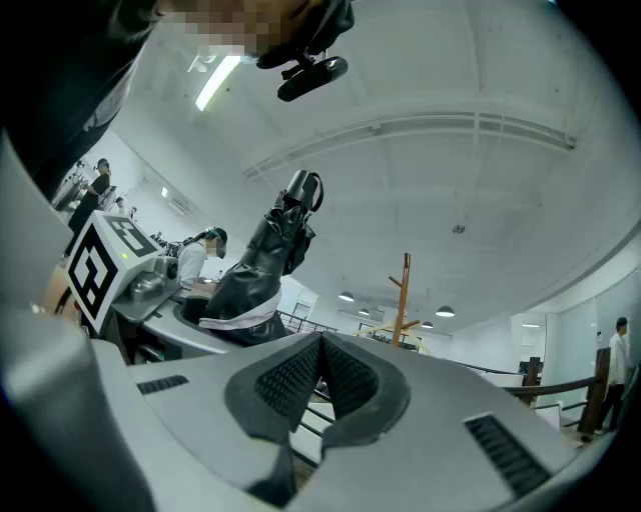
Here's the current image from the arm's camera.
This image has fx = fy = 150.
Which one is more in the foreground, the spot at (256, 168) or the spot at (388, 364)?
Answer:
Looks like the spot at (388, 364).
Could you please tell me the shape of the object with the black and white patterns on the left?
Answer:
Cube-shaped
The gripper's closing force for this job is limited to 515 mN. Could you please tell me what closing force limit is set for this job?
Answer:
The closing force limit is 515 mN.
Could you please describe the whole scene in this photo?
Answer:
This is a fisheye view from a gripper in a large, bright room with a white ceiling and hanging lamps. A black-covered object rises beyond the gripper's jaws, with a cube bearing black and white square patterns to the left and a wooden stand in the background. A few people can be seen around the room, and part of a person in dark clothing is close to the camera at the top left.
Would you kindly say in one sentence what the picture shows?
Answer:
The picture shows a wide-angle view over the grey body and dark jaws of a gripper inside a white-walled indoor space with several people around.
